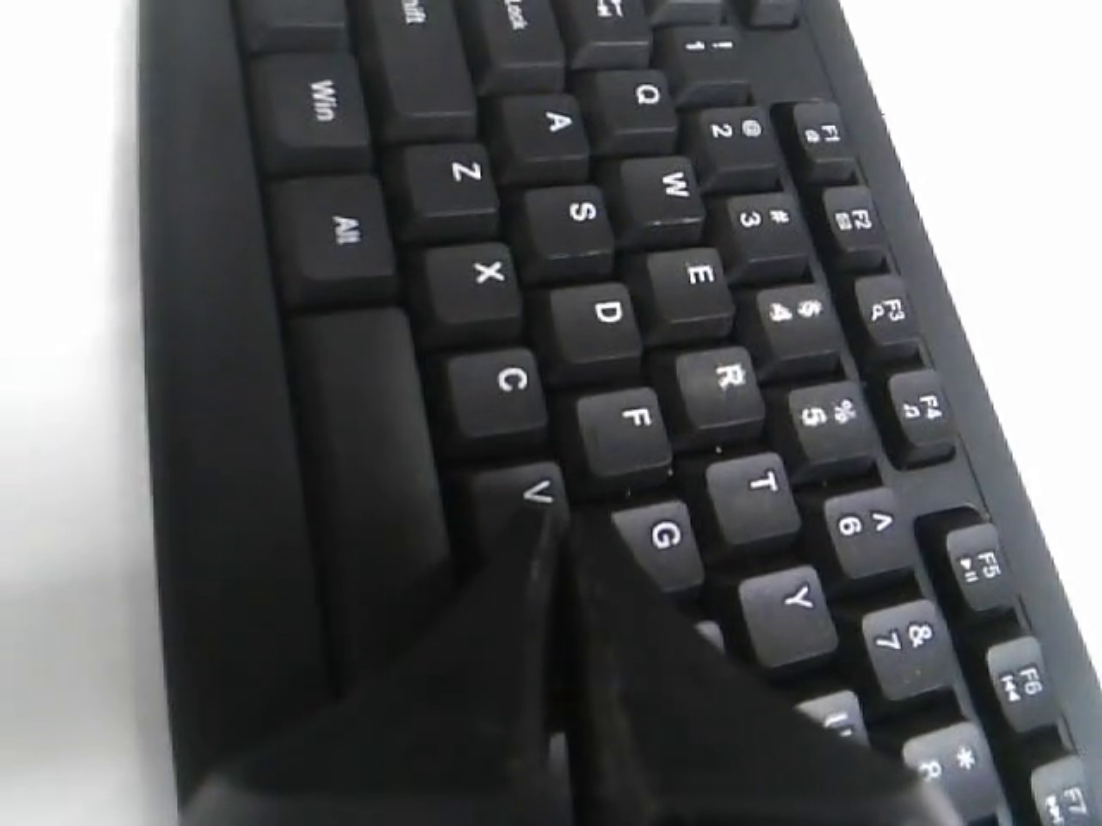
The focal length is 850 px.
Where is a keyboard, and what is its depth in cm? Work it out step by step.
Location: (586, 329)
Endpoints: (150, 413), (994, 413)
Apparent size = 994 - 150 = 844 px
Physical size ≈ 14.8 cm
Depth = focal length * physical size / apparent size = 850 * 14.8 / 844 = 14.9 cm
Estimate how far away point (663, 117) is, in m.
0.161
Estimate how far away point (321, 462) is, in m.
0.125
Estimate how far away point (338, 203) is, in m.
0.138
